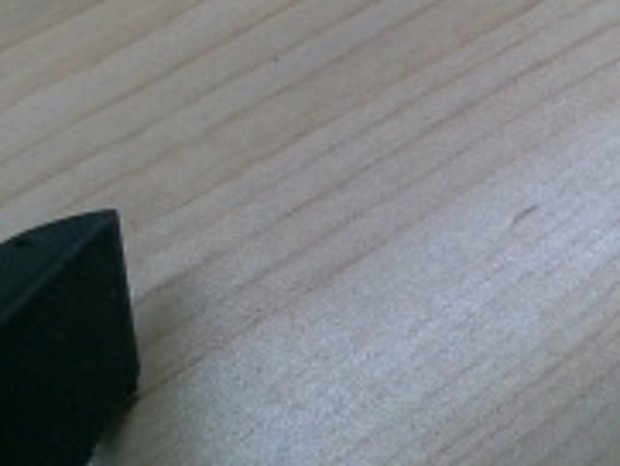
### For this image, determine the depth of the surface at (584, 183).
Close to 115 millimeters.

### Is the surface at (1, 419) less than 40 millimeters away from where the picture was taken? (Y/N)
N

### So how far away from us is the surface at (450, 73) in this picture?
Roughly 126 millimeters.

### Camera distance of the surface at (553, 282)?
Roughly 109 millimeters.

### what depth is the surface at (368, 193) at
Close to 119 millimeters.

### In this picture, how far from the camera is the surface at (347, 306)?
112 millimeters, roughly.

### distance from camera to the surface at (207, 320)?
Approximately 114 millimeters.

